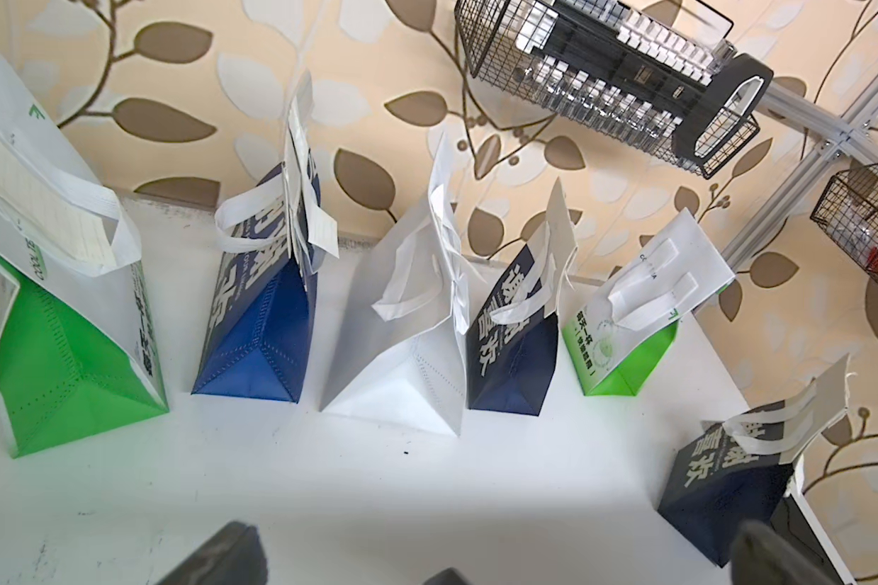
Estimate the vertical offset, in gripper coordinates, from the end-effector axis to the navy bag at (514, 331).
20.8 centimetres down.
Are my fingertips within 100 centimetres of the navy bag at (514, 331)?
Yes.
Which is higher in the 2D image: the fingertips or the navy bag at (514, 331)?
The navy bag at (514, 331).
